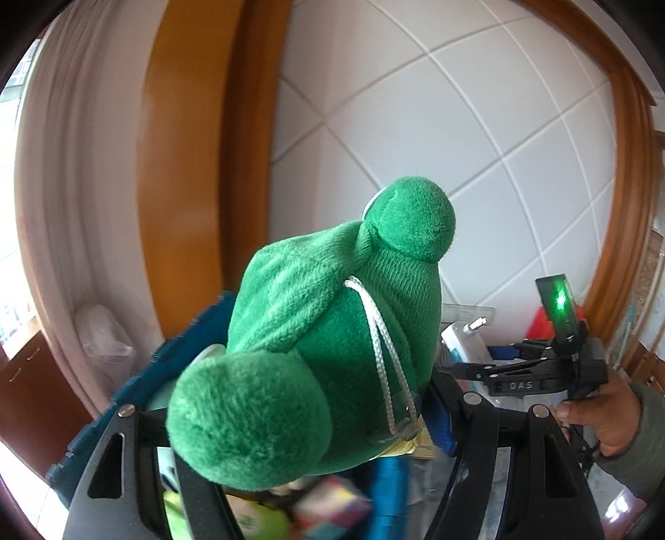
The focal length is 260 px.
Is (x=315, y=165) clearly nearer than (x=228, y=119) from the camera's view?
No

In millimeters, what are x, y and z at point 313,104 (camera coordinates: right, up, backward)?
(-54, 526, -636)

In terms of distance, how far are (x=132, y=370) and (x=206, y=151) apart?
1.02 metres

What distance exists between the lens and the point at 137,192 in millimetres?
599

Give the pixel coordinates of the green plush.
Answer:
[333,332]

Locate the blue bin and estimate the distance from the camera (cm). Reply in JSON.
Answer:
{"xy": [125, 395], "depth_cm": 26.1}

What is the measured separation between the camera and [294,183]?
743 millimetres

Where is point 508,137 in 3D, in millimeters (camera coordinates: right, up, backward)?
(608, 491, -624)

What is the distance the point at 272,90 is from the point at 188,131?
0.829 feet

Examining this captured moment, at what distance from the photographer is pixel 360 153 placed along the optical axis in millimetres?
698

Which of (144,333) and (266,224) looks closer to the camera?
(266,224)

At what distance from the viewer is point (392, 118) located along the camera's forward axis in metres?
0.65

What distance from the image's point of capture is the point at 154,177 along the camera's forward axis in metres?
0.58

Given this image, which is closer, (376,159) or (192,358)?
(192,358)

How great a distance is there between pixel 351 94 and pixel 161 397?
0.87 metres

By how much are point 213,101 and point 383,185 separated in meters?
0.55

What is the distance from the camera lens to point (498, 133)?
624 millimetres

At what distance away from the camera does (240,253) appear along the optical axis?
0.73 meters

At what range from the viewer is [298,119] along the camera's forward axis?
65.9cm
